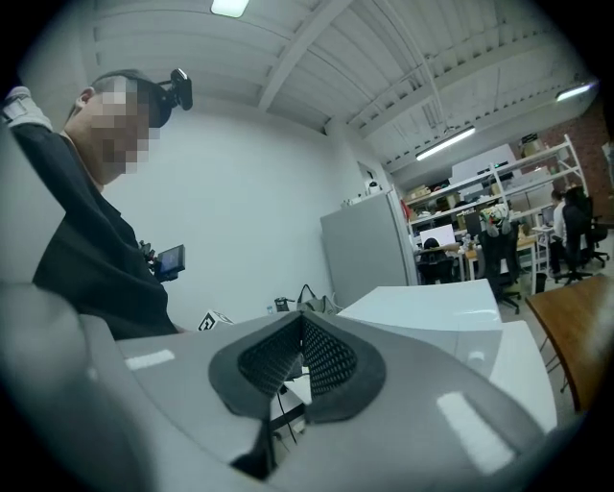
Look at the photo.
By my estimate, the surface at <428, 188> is 2215 mm from the camera.
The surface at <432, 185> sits 3073 mm from the camera.
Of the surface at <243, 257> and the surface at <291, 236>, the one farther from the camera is the surface at <291, 236>.
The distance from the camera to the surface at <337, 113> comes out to 1475 mm.
